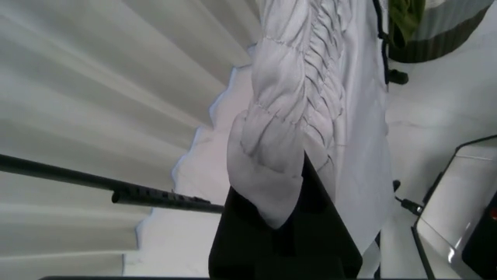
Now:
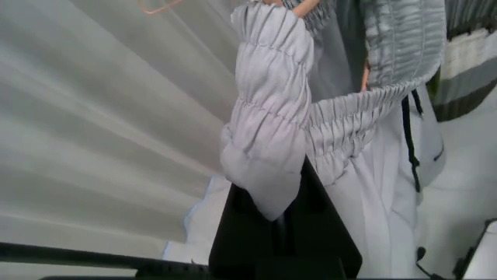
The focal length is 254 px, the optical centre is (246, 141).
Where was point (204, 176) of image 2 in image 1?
[191, 127]
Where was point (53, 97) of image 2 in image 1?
[15, 34]
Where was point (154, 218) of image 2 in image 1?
[141, 168]
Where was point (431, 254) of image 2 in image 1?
[406, 187]
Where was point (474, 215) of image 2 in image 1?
[449, 149]
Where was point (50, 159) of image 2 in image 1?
[24, 105]
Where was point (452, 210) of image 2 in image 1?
[429, 146]
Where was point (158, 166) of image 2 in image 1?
[141, 116]
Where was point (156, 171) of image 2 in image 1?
[139, 121]
